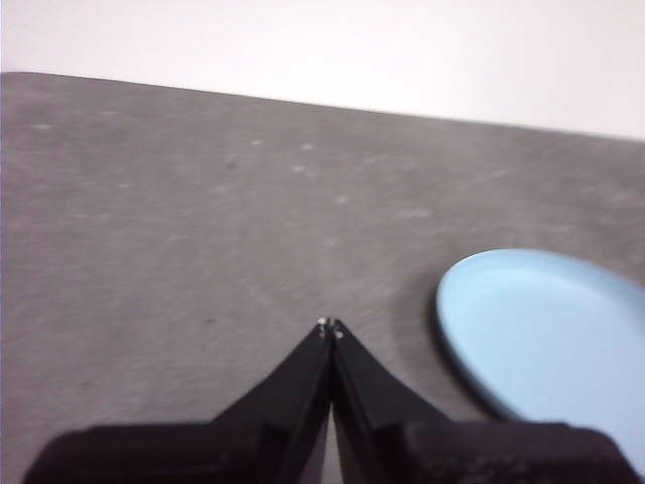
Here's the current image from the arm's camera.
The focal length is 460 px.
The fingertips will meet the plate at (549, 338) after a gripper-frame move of 15.7cm right, 10.7cm down and 16.9cm forward.
